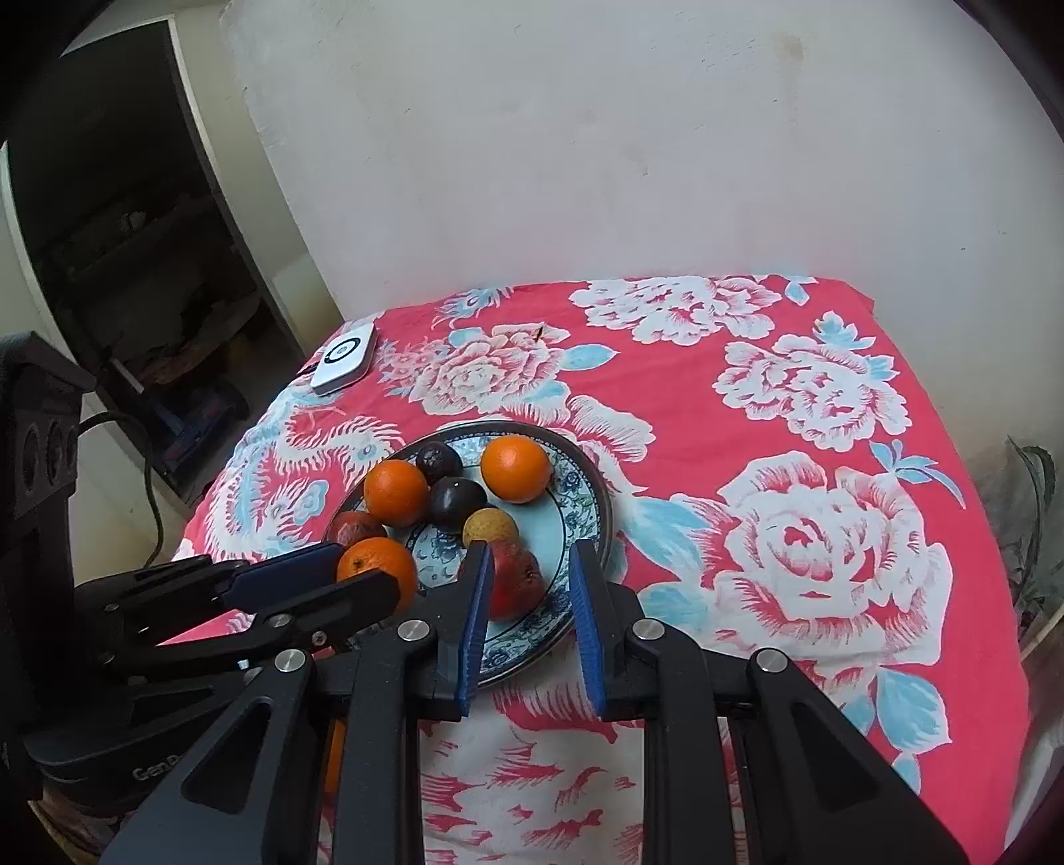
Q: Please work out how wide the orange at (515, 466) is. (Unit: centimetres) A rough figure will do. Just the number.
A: 3
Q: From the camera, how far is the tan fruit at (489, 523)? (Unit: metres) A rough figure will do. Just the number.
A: 0.17
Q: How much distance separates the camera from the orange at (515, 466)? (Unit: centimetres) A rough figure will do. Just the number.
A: 18
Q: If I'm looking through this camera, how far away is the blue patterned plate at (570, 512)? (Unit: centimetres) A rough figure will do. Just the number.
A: 18
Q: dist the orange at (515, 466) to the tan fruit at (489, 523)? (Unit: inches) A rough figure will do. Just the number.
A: 1
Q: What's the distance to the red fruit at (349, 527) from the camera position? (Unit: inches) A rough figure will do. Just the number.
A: 7
